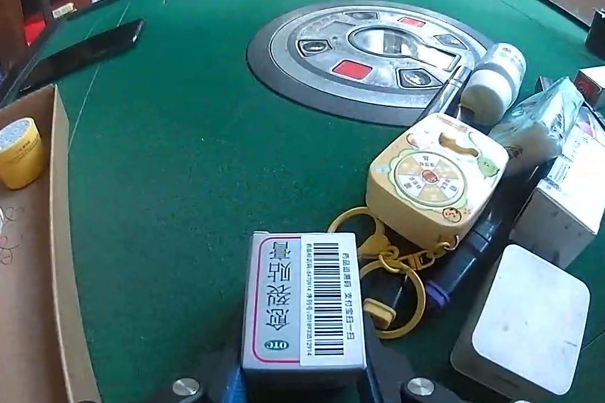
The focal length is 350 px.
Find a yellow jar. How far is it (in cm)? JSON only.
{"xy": [16, 151], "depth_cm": 16.3}
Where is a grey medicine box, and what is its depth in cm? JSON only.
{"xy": [304, 299], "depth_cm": 9.4}
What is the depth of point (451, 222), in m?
0.115
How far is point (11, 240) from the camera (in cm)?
15.4
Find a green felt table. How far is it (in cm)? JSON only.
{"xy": [171, 185], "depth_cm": 17.8}
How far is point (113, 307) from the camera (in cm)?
13.9
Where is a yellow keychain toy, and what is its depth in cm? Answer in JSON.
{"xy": [437, 180], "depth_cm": 12.6}
